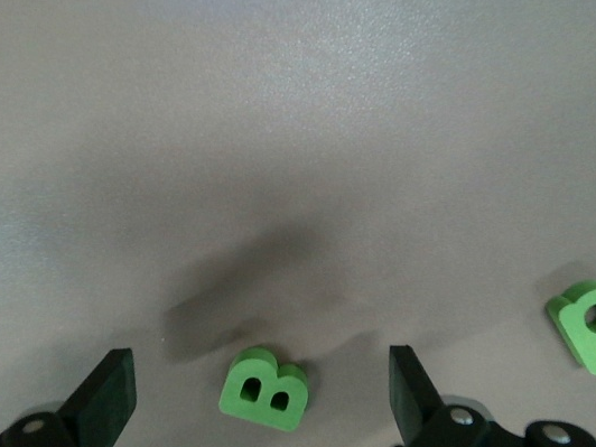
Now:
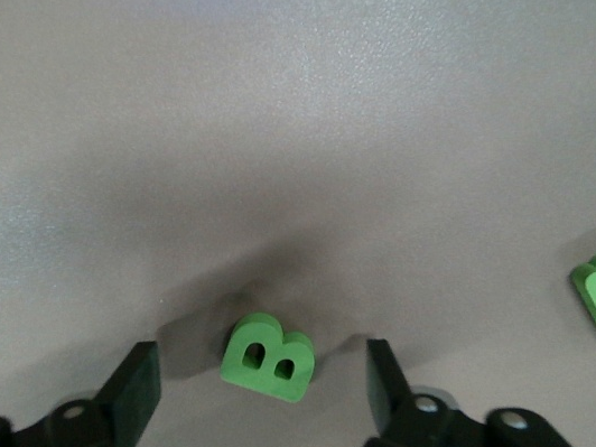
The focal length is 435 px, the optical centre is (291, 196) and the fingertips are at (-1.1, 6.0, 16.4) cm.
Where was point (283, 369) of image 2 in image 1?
[279, 401]
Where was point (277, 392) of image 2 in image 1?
[273, 422]
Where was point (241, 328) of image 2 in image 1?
[239, 364]
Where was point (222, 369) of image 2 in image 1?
[221, 399]
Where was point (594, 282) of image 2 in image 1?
[567, 314]
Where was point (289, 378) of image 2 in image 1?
[284, 409]
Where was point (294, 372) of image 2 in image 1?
[288, 404]
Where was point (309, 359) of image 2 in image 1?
[303, 391]
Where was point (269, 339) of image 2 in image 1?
[265, 374]
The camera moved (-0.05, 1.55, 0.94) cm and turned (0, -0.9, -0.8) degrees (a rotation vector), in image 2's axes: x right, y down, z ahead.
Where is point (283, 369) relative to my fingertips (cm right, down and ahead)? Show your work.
In image 1: (279, 401)
Lens distortion: small
Corrected for the turn = (279, 401) rotated by (0, 0.9, 0.8) degrees = (283, 401)
Parallax in y = 401 − 369 = 32 px
Pixels from centre = 401 − 196 = 205 px
Depth = (focal length × move down − pixels from centre × move ahead) / parallax = (435 × 1.55 − 205 × 0.94) / 32 = (674.25 − 192.7) / 32 = 481.55 / 32 = 15.0 cm
Right of the camera = (x − centre x) × depth / focal length = (283 − 291) × 15.0 / 435 = -0.3 cm
Down from the camera = (y − centre y) × depth / focal length = (369 − 196) × 15.0 / 435 = 6.0 cm
From the fingertips = (right, down, depth) − fingertips = (-0.3, 6.0, 15.0) − (-1.1, 6.0, 16.4) = (0.8, 0.0, -1.4) cm
Is that point where the fingertips would close? yes
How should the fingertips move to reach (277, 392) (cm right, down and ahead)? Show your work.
In image 1: (273, 422)
Lens distortion: small
Corrected for the turn = (273, 422) rotated by (0, 0.9, 0.8) degrees = (277, 422)
Parallax in y = 422 − 392 = 30 px
Pixels from centre = 422 − 196 = 226 px
Depth = (focal length × move down − pixels from centre × move ahead) / parallax = (435 × 1.55 − 226 × 0.94) / 30 = (674.25 − 212.44) / 30 = 461.81 / 30 = 15.4 cm
Right of the camera = (x − centre x) × depth / focal length = (277 − 291) × 15.4 / 435 = -0.5 cm
Down from the camera = (y − centre y) × depth / focal length = (392 − 196) × 15.4 / 435 = 6.9 cm
From the fingertips = (right, down, depth) − fingertips = (-0.5, 6.9, 15.4) − (-1.1, 6.0, 16.4) = (0.6, 0.9, -1.0) cm
Is that point where the fingertips would close? yes
